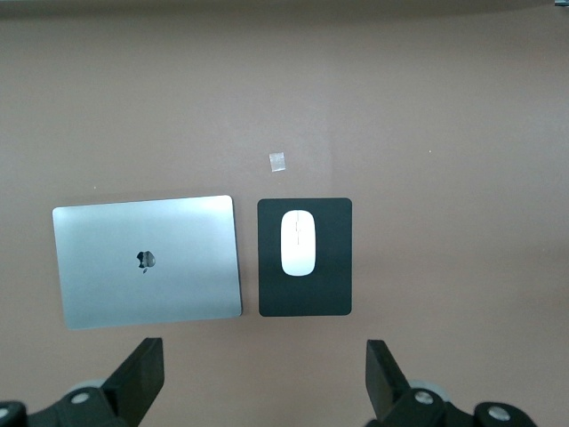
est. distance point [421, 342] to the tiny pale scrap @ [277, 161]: 0.415 m
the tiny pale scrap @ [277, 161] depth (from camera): 0.591 m
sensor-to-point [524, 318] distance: 0.622 m
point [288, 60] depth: 0.581 m
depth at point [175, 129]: 0.583 m
